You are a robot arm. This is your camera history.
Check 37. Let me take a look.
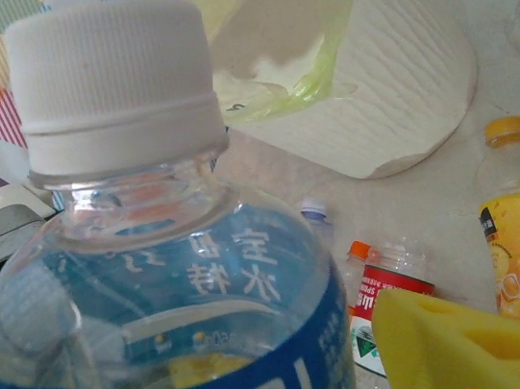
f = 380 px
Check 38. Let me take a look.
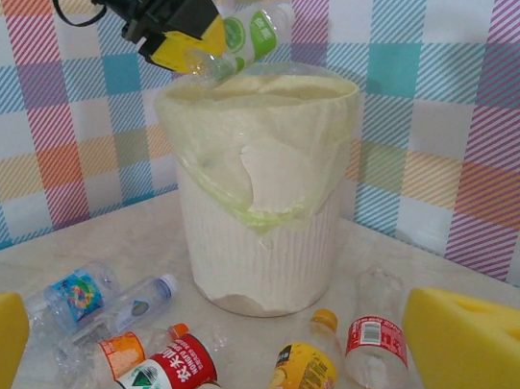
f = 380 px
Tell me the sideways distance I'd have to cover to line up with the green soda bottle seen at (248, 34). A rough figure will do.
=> 42 mm to the right.
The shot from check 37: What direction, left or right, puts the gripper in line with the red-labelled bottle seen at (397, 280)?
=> Right.
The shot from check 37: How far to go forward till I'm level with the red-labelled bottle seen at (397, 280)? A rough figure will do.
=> 195 mm.
